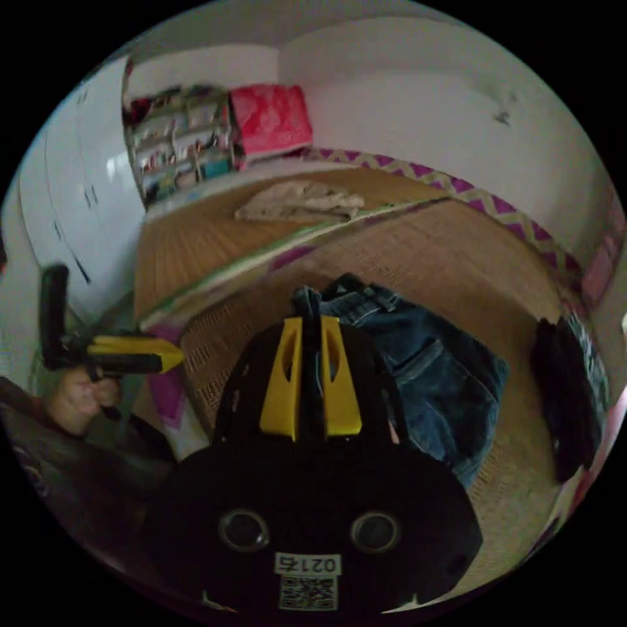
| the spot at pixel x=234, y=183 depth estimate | 107 cm |
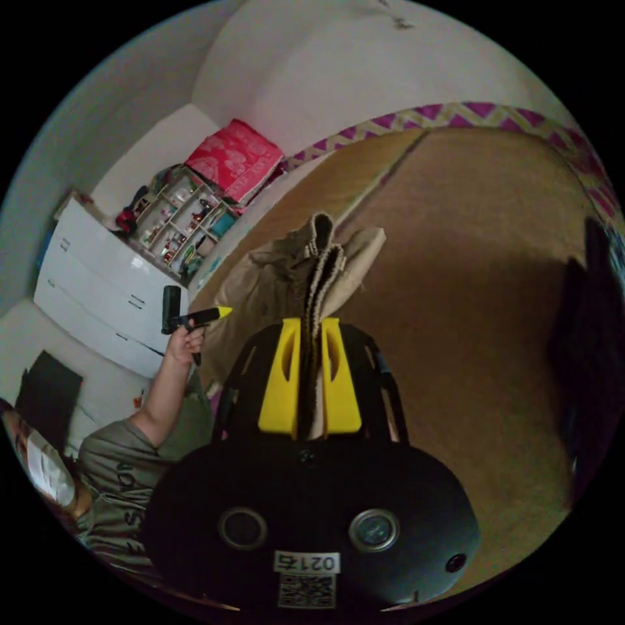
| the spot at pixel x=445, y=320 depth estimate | 23 cm |
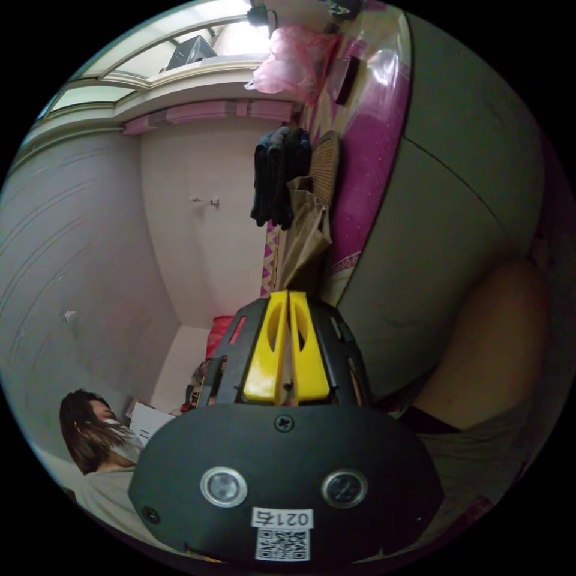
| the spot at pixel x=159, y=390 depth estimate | 245 cm |
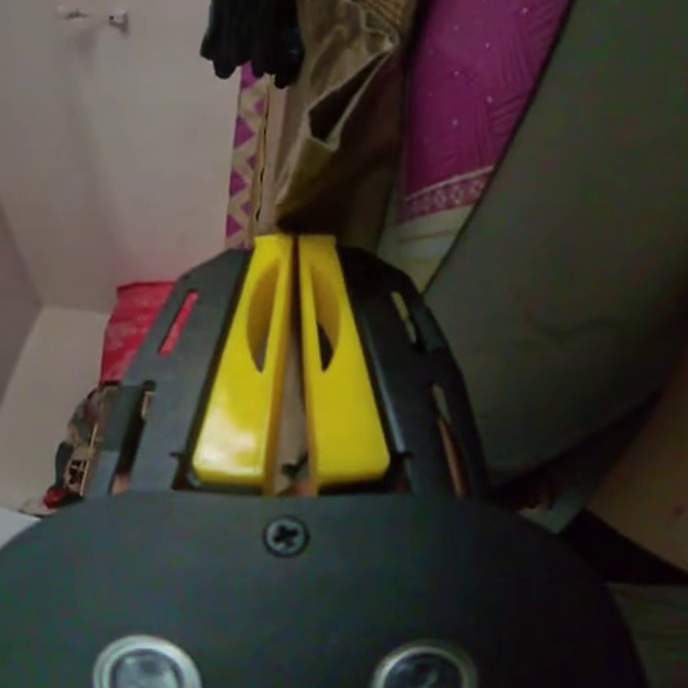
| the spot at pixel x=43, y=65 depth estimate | 139 cm |
